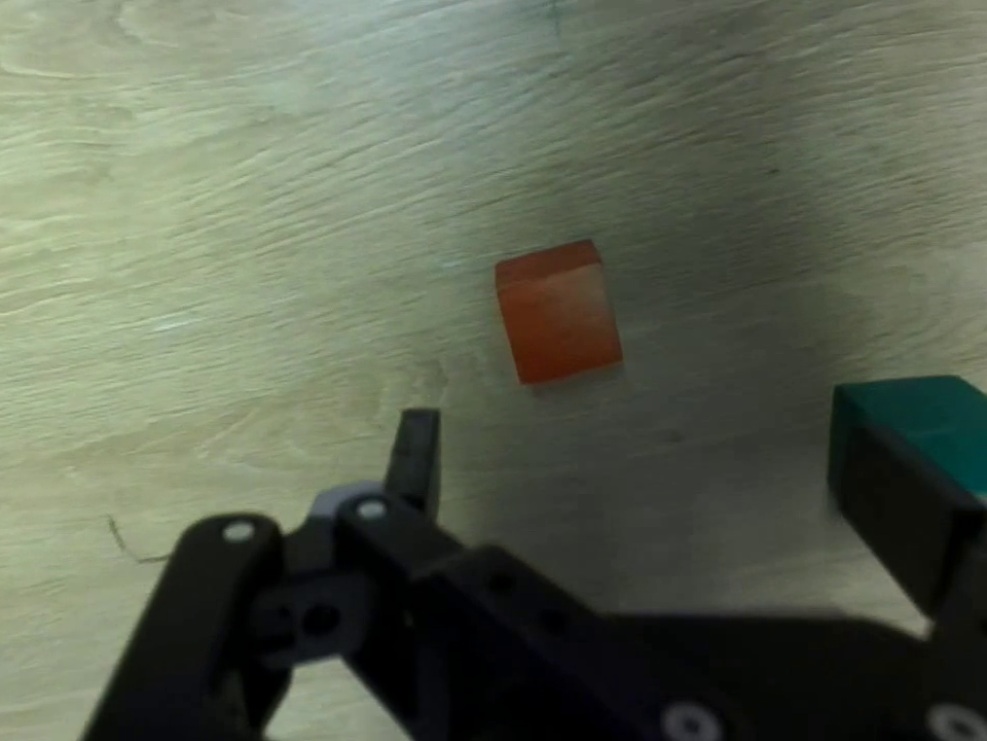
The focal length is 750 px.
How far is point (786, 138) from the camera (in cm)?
28.1
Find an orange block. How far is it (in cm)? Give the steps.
Position in the image: (558, 317)
Edge pixels: (542, 251), (572, 374)
Size in pixels = √((572 - 542)² + (374 - 251)²) = 127 px
Physical size ≈ 4.8 cm
Distance from the camera = focal length × physical size / size in pixels = 750 × 4.8 / 127 = 28.3 cm
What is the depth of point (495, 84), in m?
0.277
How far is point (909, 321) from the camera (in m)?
0.305
